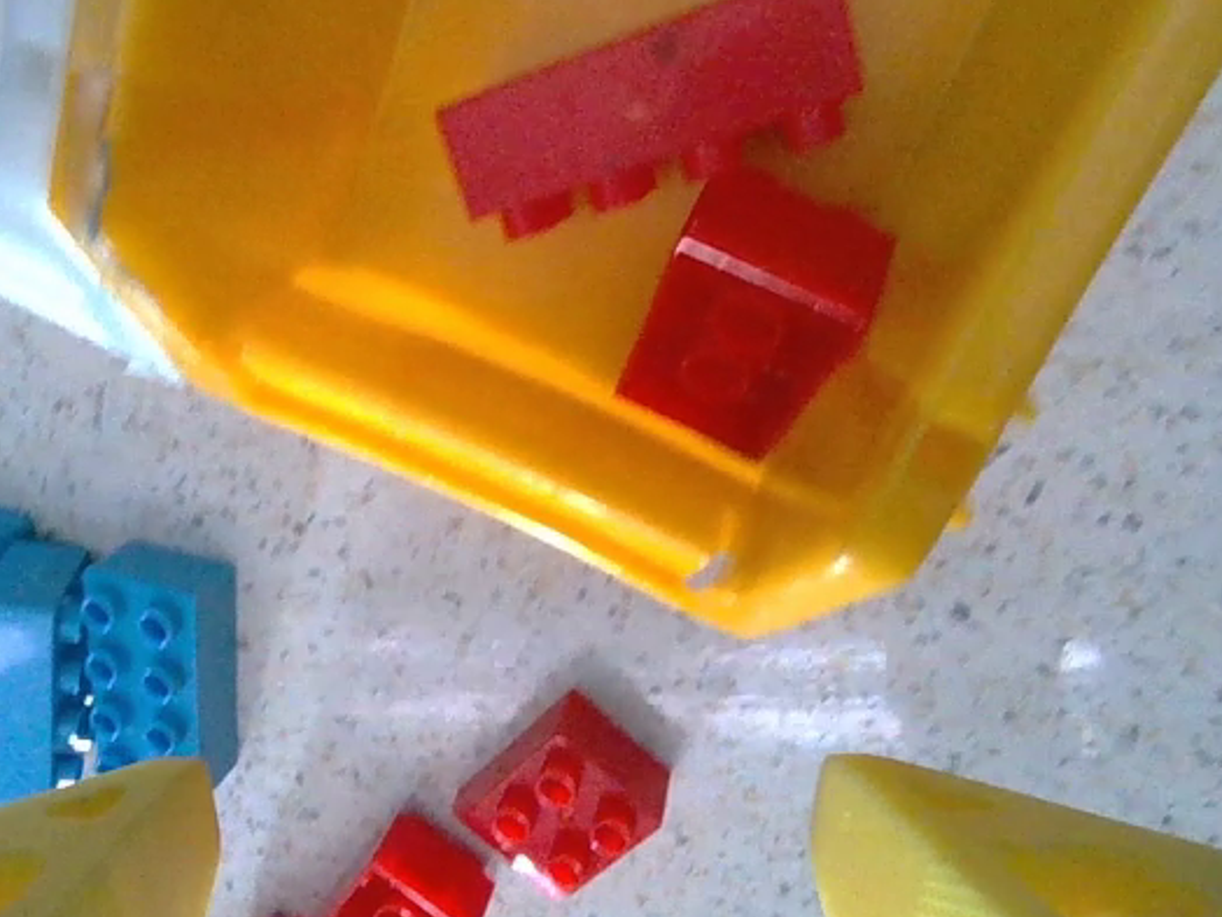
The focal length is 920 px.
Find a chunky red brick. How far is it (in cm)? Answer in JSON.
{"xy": [756, 313], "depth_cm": 14.9}
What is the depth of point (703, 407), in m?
0.172
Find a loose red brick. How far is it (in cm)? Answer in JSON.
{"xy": [565, 789], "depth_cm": 20.2}
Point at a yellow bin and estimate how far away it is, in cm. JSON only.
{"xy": [451, 393], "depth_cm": 16.1}
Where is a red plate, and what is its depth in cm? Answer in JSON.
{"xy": [647, 103], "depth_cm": 13.9}
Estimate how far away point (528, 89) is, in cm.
14.3
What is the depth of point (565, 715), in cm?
20.9
